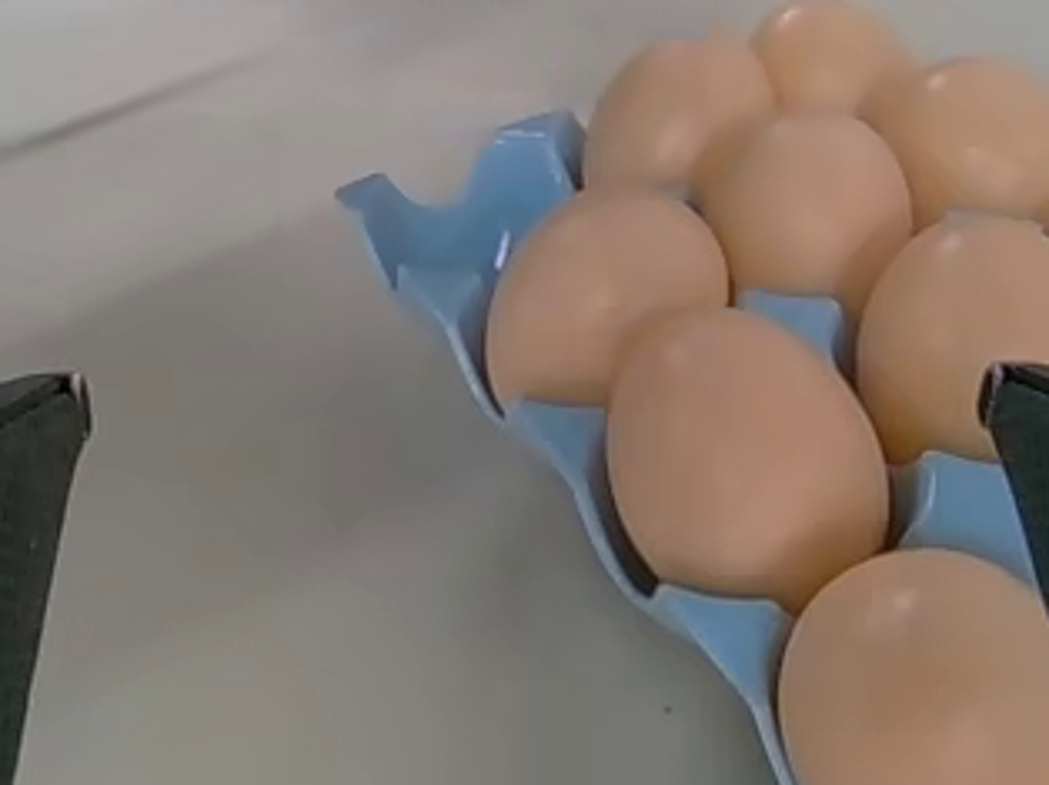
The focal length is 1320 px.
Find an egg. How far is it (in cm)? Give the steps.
Location: (743, 455)
Edges: (629, 532), (845, 388)
Apparent size = sqrt((845 - 629)^2 + (532 - 388)^2) = 260 px
Actual size: about 4.0 cm
Depth = focal length * actual size / apparent size = 1320 * 4.0 / 260 = 20.3 cm
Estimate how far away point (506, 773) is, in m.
0.212
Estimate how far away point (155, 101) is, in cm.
38.7
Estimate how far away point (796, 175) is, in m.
0.251
